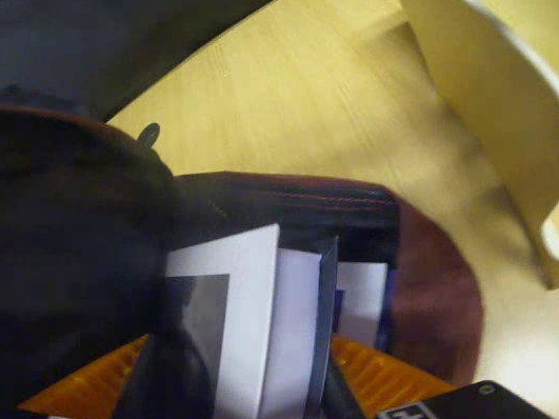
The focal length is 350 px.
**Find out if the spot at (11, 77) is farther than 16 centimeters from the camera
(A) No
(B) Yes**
B

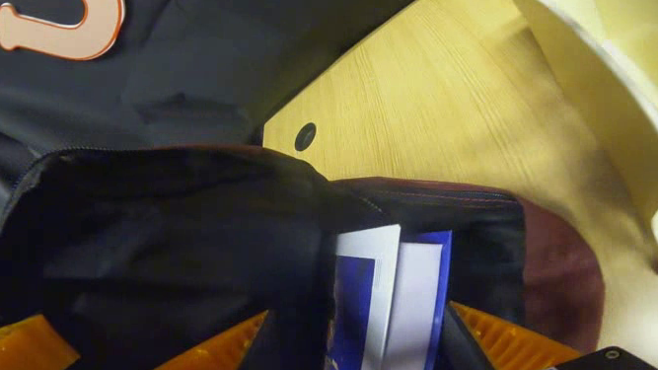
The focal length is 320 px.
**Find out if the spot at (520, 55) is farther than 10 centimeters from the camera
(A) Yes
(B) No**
A

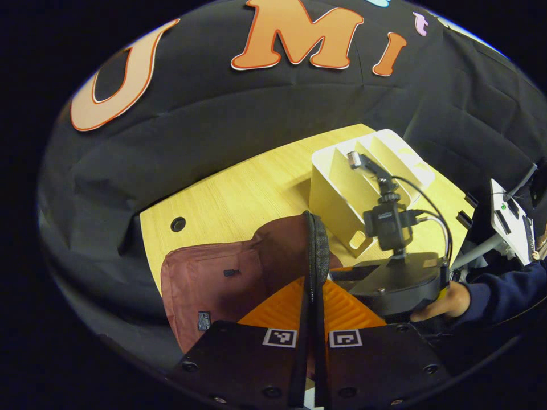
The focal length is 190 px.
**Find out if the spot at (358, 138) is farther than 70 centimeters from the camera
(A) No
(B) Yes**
A

